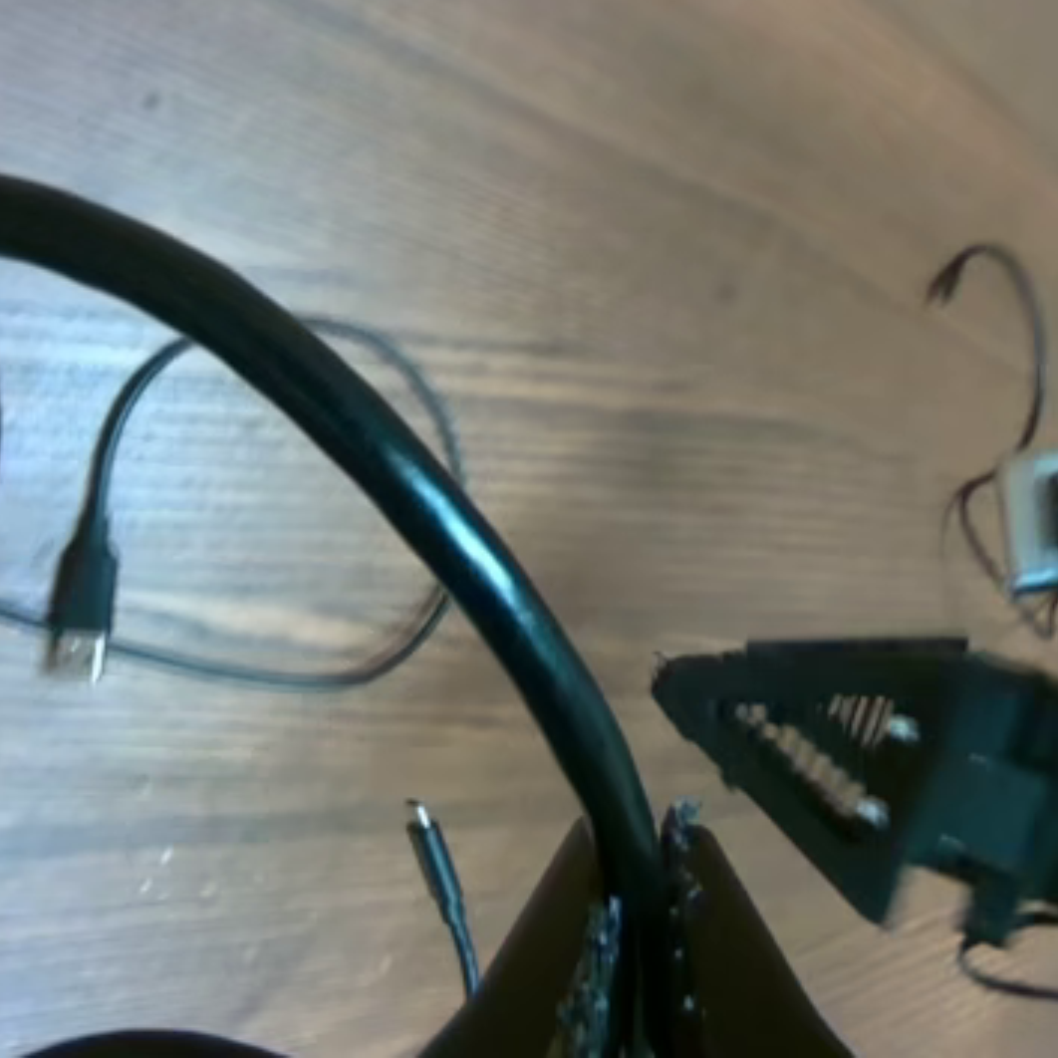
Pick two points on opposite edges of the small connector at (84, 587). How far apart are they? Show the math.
True size ≈ 4.7 cm
Endpoints: (73, 678), (92, 523)
Size in the image = √((92 − 73)² + (678 − 523)²) = 156 px
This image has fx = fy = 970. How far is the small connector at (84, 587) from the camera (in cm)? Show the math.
Depth = focal length × true size / size in the image = 970 × 4.7 / 156 = 29.2 cm
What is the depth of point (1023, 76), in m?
0.625
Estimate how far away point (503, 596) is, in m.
0.073
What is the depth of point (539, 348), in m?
0.402
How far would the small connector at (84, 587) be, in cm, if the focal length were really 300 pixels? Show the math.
Depth = focal length × true size / size in the image = 300 × 4.7 / 156 = 9.0 cm
